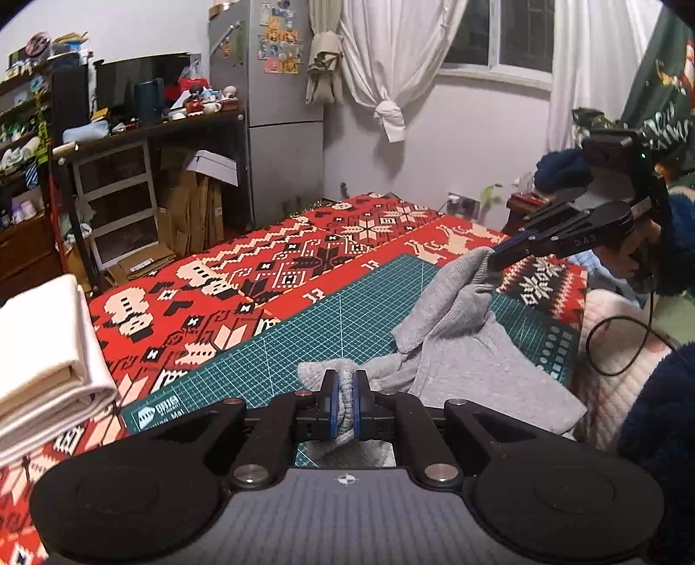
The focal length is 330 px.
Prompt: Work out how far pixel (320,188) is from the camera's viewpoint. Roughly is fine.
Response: 6 ft

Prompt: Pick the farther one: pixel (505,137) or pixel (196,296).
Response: Pixel (505,137)

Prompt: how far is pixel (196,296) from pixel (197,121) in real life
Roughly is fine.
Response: 4 ft

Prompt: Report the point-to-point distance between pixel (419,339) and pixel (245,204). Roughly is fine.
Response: 5 ft

